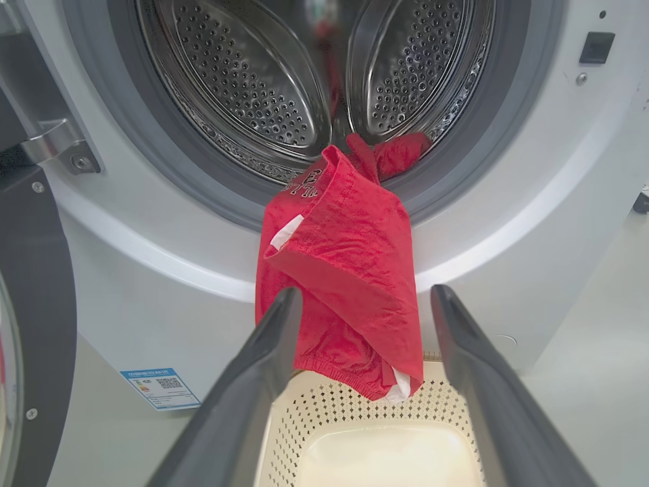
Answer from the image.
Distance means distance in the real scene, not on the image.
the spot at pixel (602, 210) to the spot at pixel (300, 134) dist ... 11.8 inches.
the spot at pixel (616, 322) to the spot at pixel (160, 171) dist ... 33.4 inches.
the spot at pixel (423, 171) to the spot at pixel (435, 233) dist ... 2.6 inches.
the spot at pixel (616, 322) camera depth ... 24.1 inches.
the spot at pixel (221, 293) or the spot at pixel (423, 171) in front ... The spot at pixel (423, 171).
